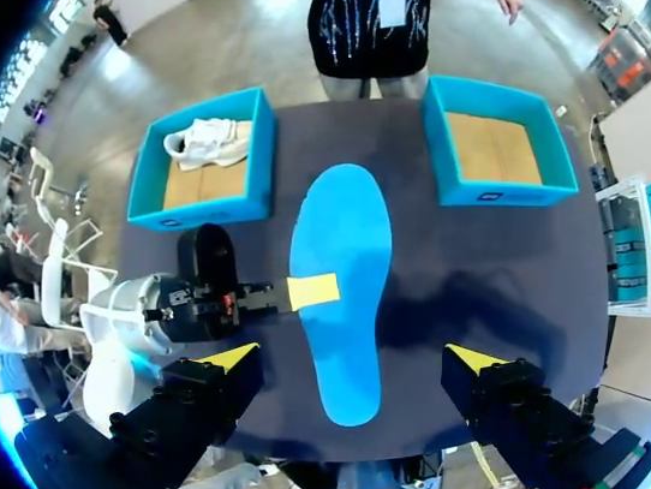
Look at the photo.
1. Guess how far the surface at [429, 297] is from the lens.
52.6 centimeters
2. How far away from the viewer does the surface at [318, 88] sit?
157.5 centimeters
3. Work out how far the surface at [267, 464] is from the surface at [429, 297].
153.4 centimeters
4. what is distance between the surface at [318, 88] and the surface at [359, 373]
185.0 centimeters
